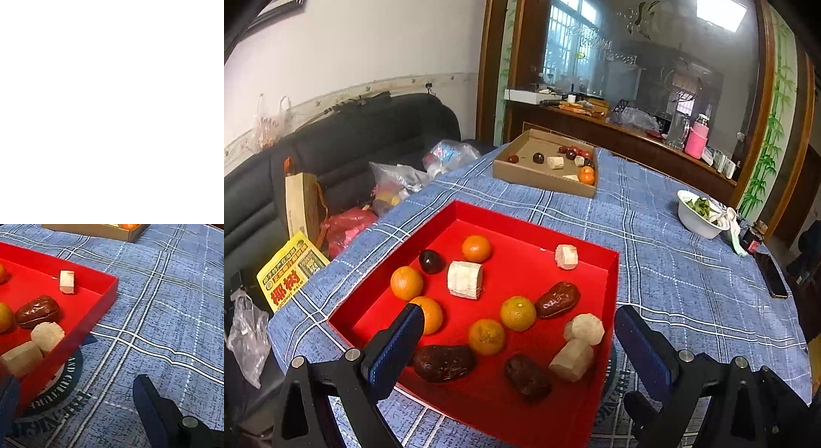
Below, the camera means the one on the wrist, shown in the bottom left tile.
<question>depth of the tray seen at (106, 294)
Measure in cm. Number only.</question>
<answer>23.8</answer>
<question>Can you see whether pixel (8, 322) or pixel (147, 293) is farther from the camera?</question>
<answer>pixel (147, 293)</answer>
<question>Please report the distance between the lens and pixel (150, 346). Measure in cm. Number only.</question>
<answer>23.6</answer>
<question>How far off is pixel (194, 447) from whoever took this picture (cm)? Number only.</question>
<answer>6.6</answer>
